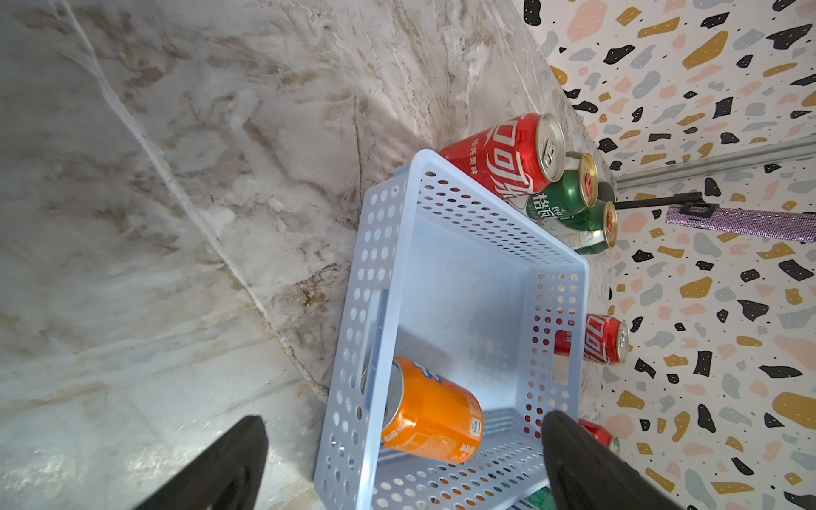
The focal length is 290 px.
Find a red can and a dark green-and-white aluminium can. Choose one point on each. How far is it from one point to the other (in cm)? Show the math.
Red can: at (514, 156), depth ~ 23.6 cm
Dark green-and-white aluminium can: at (587, 230), depth ~ 33.9 cm
Difference in the image plane ~ 13.5 cm
Depth difference = 33.9 - 23.6 = 10.3 cm
Straight-line distance = sqrt(difference in the image plane**2 + depth difference**2) = sqrt(13.5**2 + 10.3**2) = 17.0 cm
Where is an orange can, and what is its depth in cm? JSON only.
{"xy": [434, 423], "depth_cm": 21.6}
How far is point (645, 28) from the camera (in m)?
0.441
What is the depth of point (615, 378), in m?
0.739
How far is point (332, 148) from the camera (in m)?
0.236
